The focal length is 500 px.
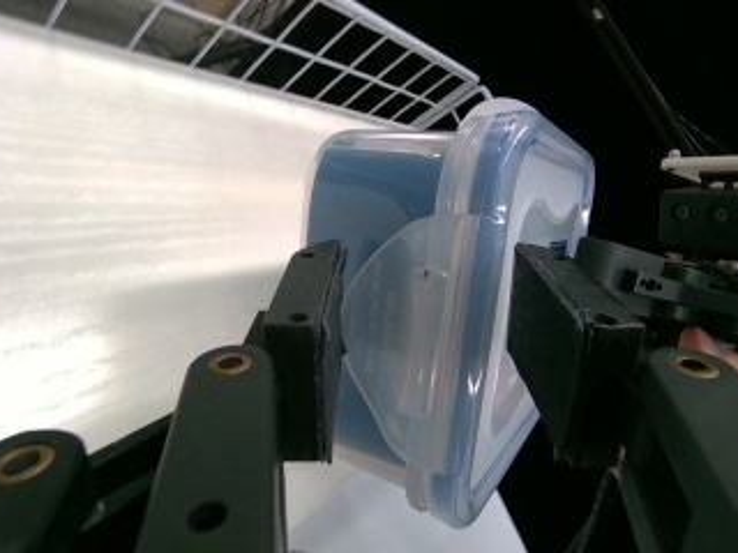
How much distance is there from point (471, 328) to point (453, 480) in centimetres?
3.5

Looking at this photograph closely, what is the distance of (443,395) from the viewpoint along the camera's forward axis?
0.349ft

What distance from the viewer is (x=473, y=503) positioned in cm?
11.8

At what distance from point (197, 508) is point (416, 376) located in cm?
7.0

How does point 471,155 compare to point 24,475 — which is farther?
point 471,155

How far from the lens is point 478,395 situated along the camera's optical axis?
10.6 cm

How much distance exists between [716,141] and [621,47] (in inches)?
10.82

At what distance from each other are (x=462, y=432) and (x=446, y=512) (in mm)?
21

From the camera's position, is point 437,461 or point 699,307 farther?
point 699,307

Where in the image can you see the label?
(561, 247)

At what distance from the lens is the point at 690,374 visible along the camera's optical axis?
0.066 metres

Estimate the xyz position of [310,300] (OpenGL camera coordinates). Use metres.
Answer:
(-0.010, -0.004, -0.086)

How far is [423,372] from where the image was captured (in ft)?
0.362

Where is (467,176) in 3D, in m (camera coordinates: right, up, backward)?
(0.020, 0.020, -0.101)

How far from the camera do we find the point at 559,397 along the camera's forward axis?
0.082m

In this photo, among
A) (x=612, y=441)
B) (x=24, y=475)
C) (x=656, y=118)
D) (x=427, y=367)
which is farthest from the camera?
(x=656, y=118)

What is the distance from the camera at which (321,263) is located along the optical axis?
0.102 metres

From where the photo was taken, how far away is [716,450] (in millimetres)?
53
